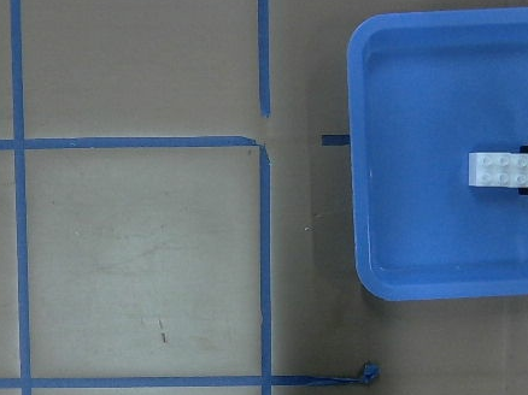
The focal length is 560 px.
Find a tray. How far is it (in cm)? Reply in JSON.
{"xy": [362, 157], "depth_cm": 51.8}
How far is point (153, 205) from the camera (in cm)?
55.1
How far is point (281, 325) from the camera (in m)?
0.556
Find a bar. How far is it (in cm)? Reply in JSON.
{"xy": [506, 169], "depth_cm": 52.7}
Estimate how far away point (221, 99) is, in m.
0.546
